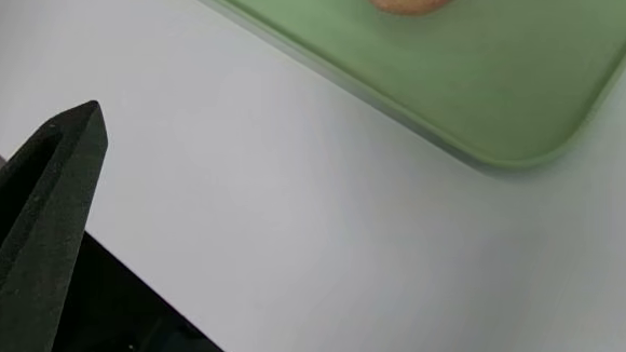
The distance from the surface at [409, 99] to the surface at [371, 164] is 36 mm.
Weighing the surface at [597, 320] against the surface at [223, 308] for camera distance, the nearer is the surface at [597, 320].
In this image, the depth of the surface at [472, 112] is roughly 327 mm.
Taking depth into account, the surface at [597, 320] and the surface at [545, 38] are 128 mm apart.
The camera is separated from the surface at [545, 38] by 322 mm.
